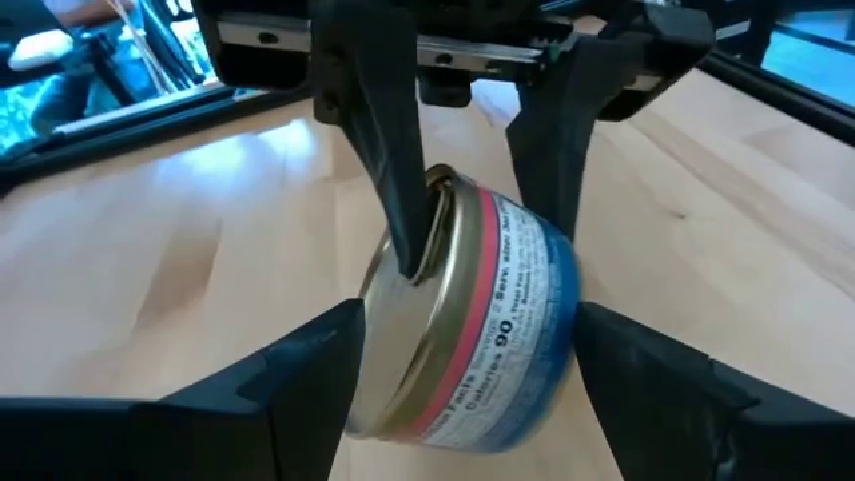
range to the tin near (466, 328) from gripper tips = 0.006 metres
